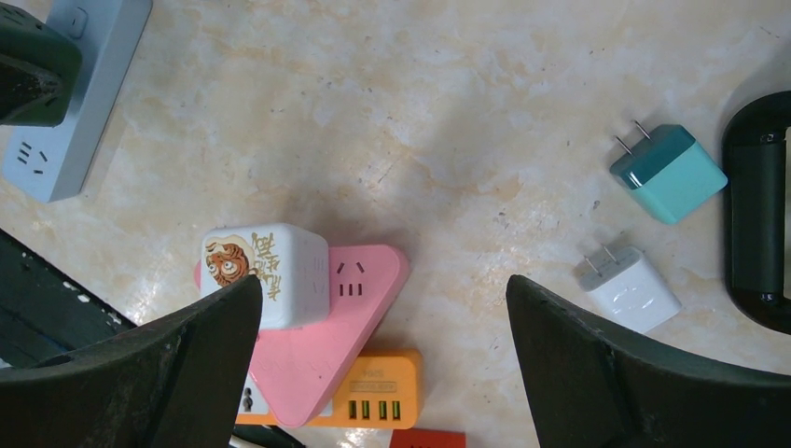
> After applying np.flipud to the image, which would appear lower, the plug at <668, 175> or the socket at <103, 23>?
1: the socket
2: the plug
1
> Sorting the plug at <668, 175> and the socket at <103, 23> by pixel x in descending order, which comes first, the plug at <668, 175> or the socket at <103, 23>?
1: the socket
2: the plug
2
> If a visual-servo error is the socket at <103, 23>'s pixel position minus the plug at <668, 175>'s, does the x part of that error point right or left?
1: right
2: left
2
